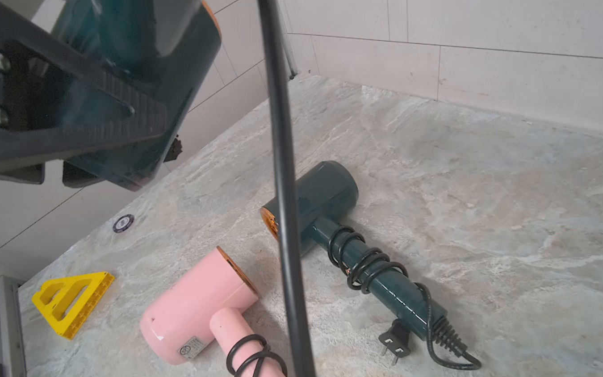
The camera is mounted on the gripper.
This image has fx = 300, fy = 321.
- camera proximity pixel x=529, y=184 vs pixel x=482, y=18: Pixel x=529, y=184.
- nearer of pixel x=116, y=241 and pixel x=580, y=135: Pixel x=580, y=135.
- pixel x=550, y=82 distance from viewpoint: 41 cm.
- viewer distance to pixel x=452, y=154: 43 cm.
